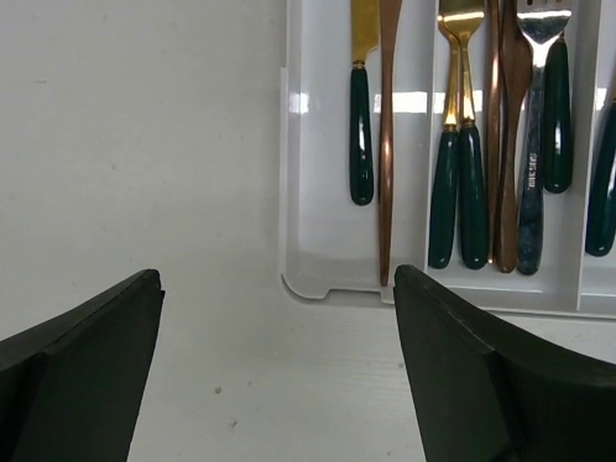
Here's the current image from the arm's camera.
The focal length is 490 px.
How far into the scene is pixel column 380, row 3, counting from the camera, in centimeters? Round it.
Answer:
Somewhere near 28 cm.
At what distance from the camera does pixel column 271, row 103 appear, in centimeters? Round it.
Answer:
I'd estimate 31 cm.
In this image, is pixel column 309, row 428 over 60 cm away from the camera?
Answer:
No
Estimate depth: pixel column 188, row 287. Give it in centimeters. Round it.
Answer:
34 cm.
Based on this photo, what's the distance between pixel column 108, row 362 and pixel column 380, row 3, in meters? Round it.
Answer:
Around 0.26 m.
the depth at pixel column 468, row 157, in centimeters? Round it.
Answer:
Its depth is about 28 cm.
